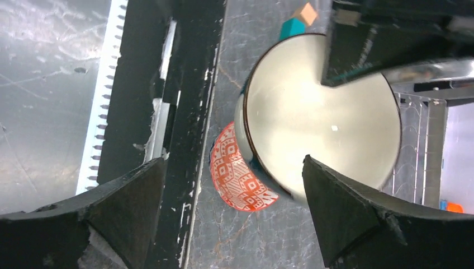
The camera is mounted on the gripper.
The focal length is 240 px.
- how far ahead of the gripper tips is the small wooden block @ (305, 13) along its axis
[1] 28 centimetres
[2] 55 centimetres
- [1] 28 centimetres
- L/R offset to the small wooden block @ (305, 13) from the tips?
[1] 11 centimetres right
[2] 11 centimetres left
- [1] 11 centimetres right
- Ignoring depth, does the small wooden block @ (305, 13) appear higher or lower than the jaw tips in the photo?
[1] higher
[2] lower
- [1] higher
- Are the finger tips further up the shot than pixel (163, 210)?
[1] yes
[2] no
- [1] yes
